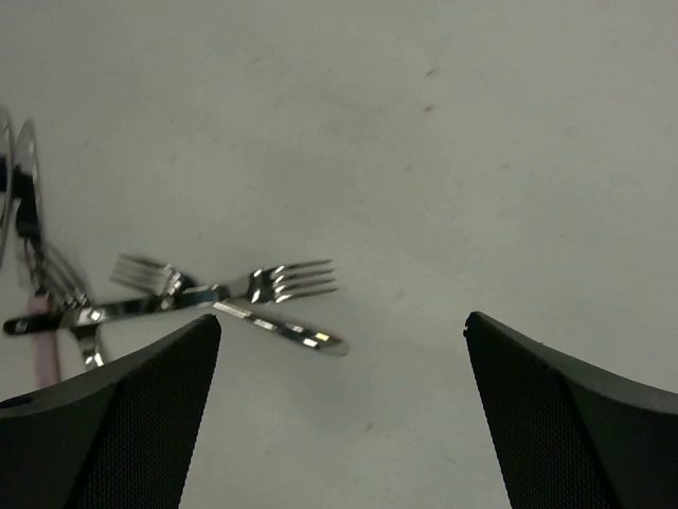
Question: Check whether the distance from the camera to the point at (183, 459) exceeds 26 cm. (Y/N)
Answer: N.

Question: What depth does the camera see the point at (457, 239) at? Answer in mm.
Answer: Roughly 308 mm.

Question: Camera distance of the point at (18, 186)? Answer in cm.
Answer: Roughly 28.5 cm.

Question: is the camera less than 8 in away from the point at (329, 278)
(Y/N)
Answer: N.

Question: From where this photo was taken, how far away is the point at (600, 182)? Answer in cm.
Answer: Roughly 31.9 cm.

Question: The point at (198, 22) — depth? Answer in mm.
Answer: Roughly 299 mm.

